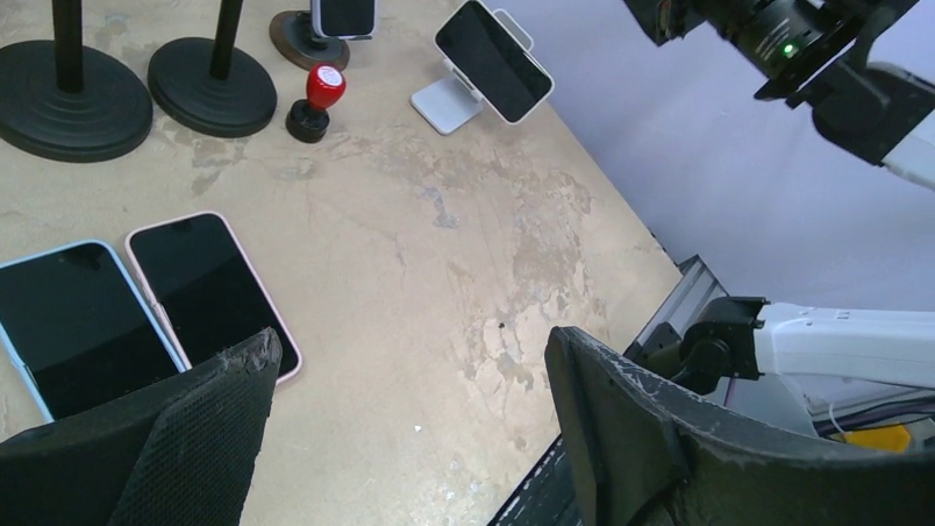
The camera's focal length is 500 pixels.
Suppose a sheet of paper hides the photo's right half. Would most of the pink-cased phone be hidden? no
Is 'go left' good advice for getting the gripper to the pink-cased phone, judging by the camera view? yes
